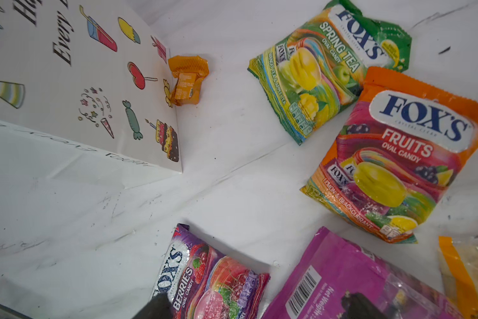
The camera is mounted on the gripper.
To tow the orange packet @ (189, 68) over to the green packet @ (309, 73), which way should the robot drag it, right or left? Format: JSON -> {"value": "right"}
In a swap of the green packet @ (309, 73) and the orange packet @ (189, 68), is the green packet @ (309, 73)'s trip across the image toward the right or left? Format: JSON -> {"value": "left"}
